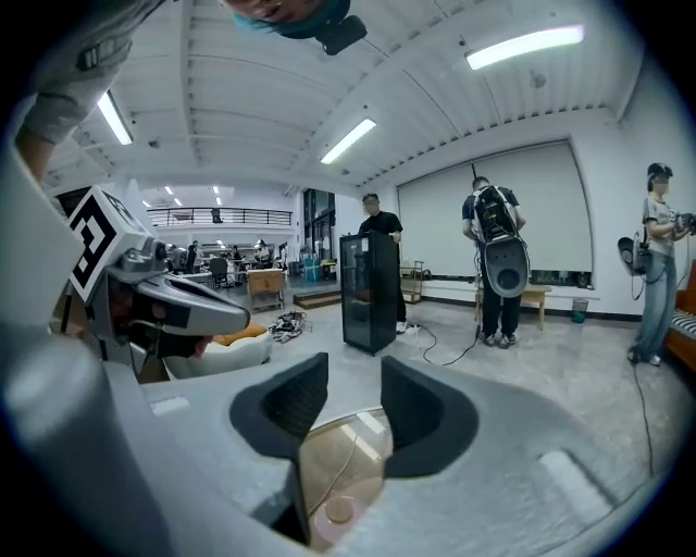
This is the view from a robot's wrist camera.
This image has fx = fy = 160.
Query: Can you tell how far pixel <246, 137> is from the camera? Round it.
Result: roughly 197 centimeters
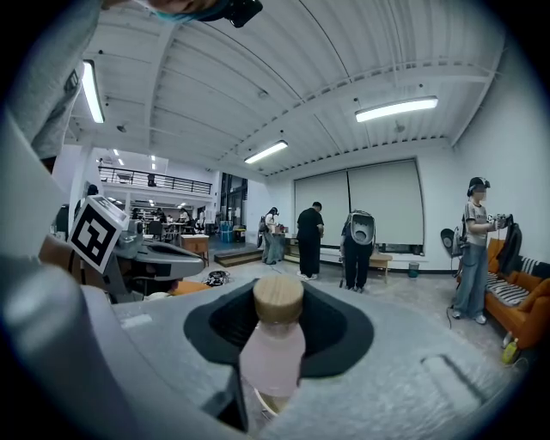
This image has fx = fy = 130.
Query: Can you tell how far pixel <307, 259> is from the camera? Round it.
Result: roughly 254 centimeters
